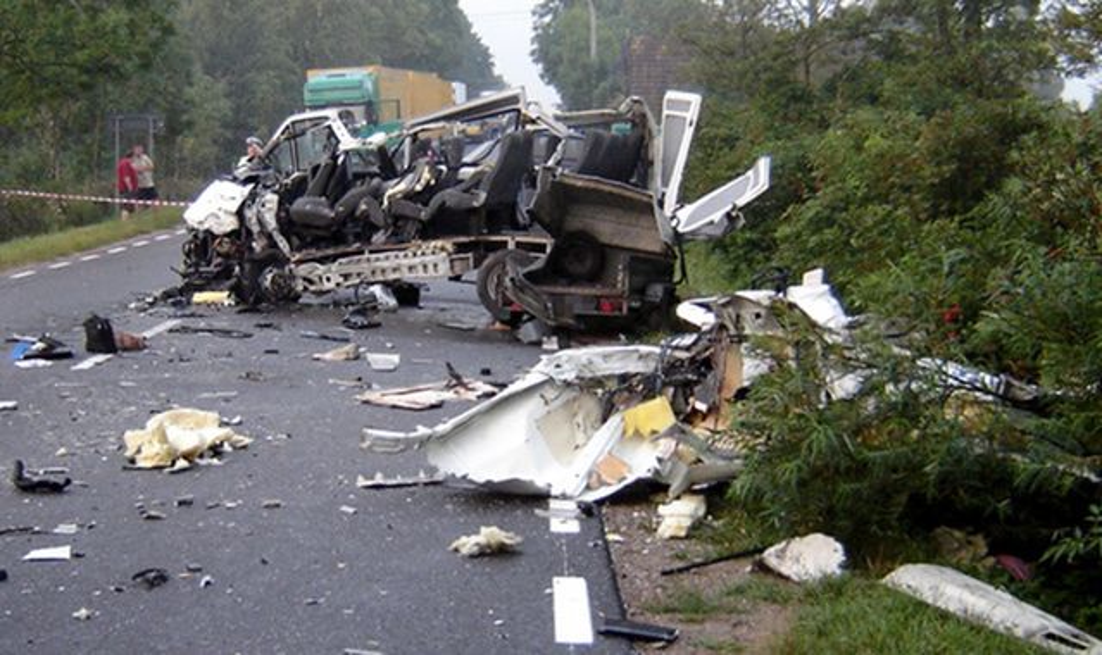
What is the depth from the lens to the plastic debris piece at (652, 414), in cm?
768.4
